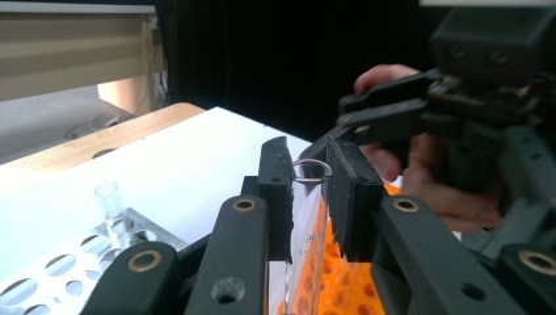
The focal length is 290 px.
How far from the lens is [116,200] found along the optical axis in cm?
20.9

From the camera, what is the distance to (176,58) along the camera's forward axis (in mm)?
1374

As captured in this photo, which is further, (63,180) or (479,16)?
(63,180)

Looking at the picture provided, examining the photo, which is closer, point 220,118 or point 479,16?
point 479,16

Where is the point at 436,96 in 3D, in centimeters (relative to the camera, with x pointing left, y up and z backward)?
(-8.8, 3.4, -15.7)

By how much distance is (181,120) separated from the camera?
59.5 centimetres

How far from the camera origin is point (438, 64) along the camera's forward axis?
0.152 m

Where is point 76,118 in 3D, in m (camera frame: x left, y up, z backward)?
(1.291, 0.250, -1.813)

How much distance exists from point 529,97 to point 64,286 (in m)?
0.282

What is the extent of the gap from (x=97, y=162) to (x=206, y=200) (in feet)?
0.578

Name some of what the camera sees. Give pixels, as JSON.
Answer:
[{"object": "clear glass test tube", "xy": [308, 217]}]

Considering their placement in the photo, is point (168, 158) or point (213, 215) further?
point (168, 158)

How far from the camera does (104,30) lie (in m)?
1.448

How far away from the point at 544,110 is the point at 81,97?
99.29 inches

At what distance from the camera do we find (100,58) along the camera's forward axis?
1.496 meters

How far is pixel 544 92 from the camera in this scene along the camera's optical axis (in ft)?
0.439

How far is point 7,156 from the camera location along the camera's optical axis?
140.6cm

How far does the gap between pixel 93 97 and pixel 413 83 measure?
243.9 centimetres
